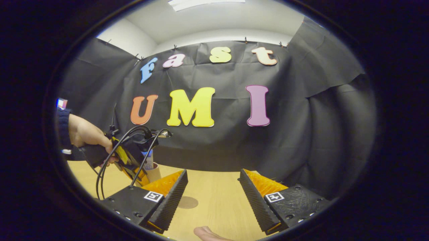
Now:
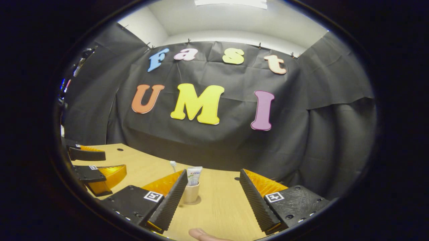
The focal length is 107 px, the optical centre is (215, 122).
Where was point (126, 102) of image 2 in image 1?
[125, 116]
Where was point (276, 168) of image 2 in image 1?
[282, 164]
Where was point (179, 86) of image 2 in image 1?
[171, 93]
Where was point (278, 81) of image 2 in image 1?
[269, 73]
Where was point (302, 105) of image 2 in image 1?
[300, 93]
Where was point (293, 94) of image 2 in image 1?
[288, 83]
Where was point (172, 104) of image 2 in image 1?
[167, 112]
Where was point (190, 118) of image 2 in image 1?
[185, 123]
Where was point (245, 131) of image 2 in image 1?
[242, 129]
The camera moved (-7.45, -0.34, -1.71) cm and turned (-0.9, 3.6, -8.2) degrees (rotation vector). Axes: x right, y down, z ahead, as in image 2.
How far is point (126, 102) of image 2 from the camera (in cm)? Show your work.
Same point in image 1: (125, 116)
Lens distortion: too large to triangulate
Estimated depth ~ 76.4 cm
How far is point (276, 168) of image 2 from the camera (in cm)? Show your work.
Same point in image 1: (282, 164)
Lens distortion: too large to triangulate
Estimated depth ~ 64.4 cm
